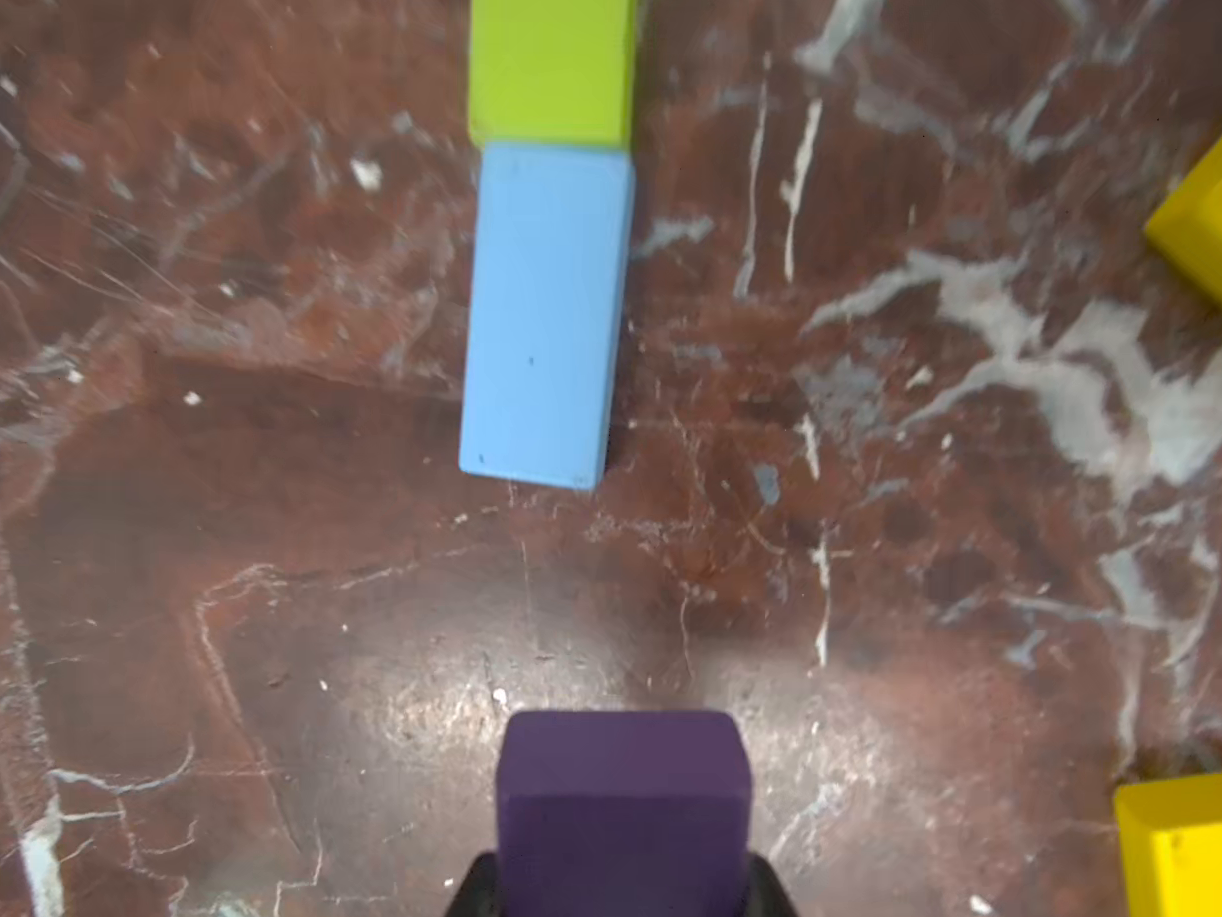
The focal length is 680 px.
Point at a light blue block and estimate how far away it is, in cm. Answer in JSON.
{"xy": [543, 321], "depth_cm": 13.2}
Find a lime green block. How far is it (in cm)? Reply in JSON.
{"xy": [553, 20], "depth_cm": 12.4}
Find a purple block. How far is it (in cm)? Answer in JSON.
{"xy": [623, 787], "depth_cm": 7.7}
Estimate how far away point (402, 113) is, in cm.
14.5
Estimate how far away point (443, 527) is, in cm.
15.7
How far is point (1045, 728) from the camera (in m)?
0.15
